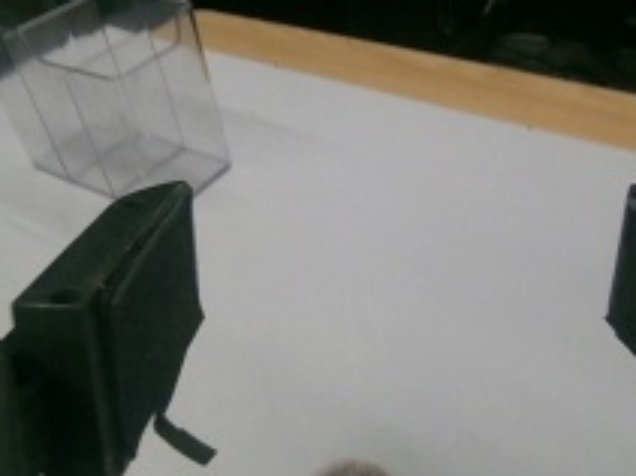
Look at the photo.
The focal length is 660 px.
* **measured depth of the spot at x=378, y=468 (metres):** 0.212
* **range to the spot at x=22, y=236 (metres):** 0.367
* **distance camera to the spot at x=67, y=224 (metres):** 0.372
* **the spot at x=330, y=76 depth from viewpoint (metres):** 0.508
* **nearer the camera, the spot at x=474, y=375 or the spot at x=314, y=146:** spot at x=474, y=375
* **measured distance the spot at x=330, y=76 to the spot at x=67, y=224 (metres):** 0.233
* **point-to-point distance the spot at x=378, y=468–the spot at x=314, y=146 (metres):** 0.228
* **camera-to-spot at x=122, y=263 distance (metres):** 0.078
